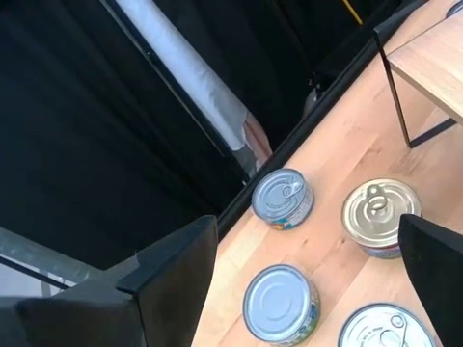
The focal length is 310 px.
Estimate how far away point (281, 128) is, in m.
1.593
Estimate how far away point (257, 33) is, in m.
1.491
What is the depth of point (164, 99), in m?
1.244
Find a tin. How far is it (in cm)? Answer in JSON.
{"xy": [282, 297], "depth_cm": 35.4}
